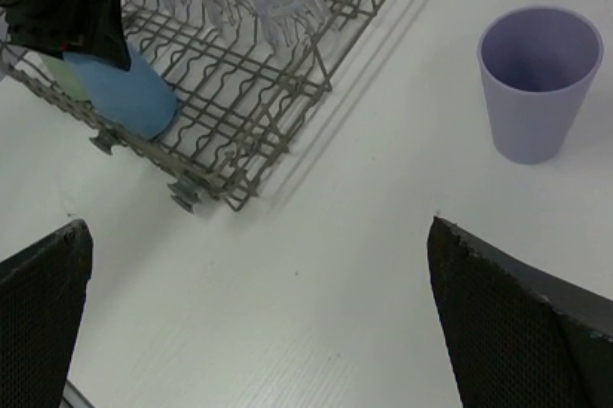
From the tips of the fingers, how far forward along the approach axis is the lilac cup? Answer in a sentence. I'd say 11.7 inches.
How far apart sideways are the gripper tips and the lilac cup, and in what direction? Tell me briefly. From here, 9.4 inches right.
